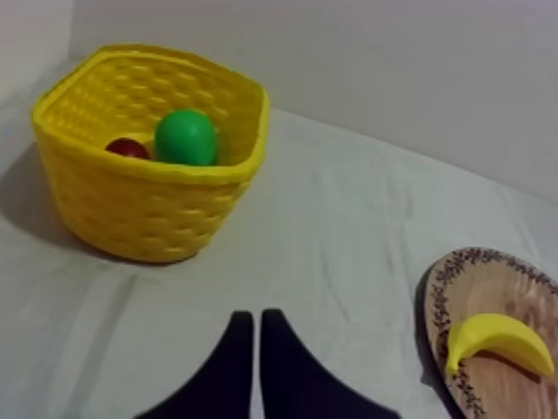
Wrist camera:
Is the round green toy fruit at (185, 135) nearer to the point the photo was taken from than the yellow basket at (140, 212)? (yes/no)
no
